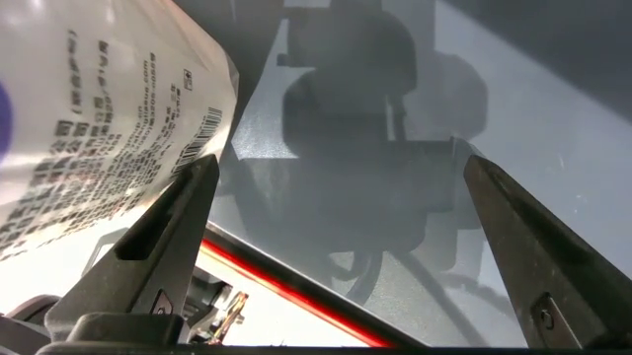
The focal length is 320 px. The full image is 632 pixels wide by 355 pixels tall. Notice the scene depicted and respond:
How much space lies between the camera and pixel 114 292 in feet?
0.222

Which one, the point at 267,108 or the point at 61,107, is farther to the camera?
the point at 267,108

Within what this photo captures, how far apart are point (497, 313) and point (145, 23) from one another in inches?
6.74

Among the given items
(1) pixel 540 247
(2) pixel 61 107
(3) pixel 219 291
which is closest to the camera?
(2) pixel 61 107

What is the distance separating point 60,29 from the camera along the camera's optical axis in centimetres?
4.9

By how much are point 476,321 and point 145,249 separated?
0.141m

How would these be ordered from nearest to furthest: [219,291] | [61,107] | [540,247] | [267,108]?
1. [61,107]
2. [540,247]
3. [267,108]
4. [219,291]

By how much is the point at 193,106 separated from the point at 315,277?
0.091m

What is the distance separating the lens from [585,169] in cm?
14.2

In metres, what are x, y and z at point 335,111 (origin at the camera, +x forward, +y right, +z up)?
(0.137, 0.009, 0.027)

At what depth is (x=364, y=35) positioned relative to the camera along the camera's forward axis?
0.135m

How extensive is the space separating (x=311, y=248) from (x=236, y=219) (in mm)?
35

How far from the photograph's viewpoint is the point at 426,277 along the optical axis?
0.465 ft

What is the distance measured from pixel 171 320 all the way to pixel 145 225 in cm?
3.3

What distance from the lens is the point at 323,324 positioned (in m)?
0.143

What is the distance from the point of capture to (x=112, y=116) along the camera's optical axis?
6.1cm

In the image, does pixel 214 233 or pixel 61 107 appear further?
pixel 214 233

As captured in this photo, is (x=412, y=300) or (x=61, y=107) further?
(x=412, y=300)

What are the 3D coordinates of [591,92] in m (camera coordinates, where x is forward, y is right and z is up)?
(0.141, 0.122, 0.037)

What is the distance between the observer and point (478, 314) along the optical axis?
0.144 m

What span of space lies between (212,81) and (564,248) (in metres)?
0.111

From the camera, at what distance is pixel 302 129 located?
137 millimetres

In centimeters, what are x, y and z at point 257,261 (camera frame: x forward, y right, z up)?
(14.3, -2.6, -3.8)
